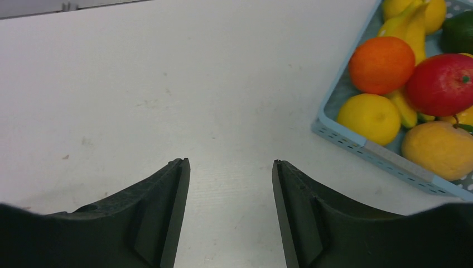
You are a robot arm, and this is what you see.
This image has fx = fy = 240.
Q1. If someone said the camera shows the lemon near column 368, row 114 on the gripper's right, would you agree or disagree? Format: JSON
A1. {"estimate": "agree"}

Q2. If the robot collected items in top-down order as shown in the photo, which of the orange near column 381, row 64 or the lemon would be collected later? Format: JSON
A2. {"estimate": "the lemon"}

